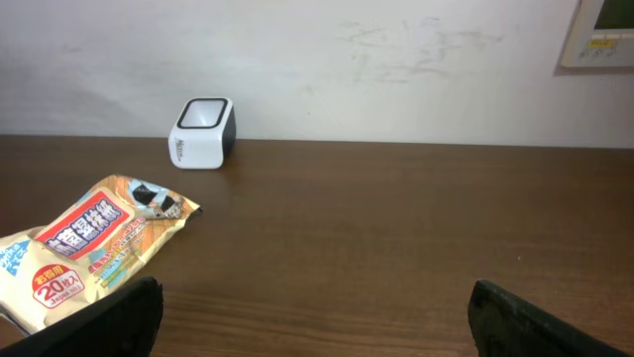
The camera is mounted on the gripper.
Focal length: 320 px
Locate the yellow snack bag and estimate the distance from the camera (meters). (x=85, y=247), 0.314 m
